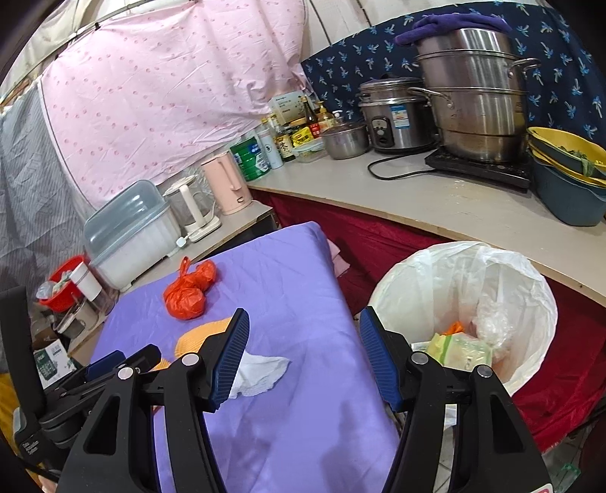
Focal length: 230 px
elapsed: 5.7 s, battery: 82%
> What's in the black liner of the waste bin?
The liner is white rather than black, and it holds some plastic and other crumpled rubbish.
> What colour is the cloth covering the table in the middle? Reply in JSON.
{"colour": "purple"}
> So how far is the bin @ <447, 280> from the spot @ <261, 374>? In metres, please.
0.323 m
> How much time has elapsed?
The elapsed time is 5.7 seconds.
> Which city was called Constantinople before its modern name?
Istanbul was formerly called Constantinople.
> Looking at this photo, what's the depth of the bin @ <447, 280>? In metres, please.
0.339 m
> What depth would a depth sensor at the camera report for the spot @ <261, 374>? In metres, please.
0.281 m
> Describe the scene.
This is a kitchen-like area with a cloth-covered table in the middle and counters along the back. The counters hold metal pots, a cooker, bottles and other containers, while patterned fabric hangs behind them. Two black gripper arms reach in from the bottom, and a lined waste bin stands on the right.
